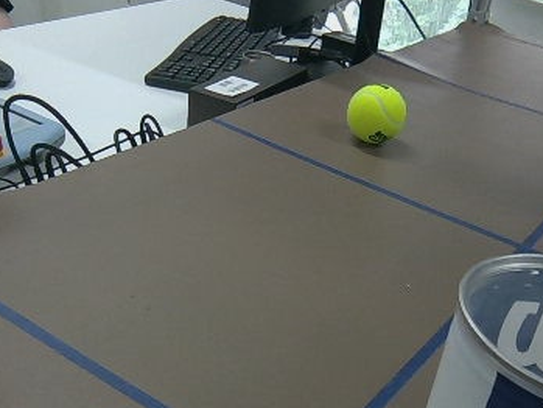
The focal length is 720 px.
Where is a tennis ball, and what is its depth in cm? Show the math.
Location: (375, 109)
Edges: (376, 84), (376, 144)
Apparent span = 144 - 84 = 60 px
Physical span: about 6.6 cm
Depth = focal length * physical span / apparent span = 720 * 6.6 / 60 = 79.2 cm
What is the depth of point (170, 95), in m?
1.184
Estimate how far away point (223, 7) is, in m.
1.675
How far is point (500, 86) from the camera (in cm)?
110.3
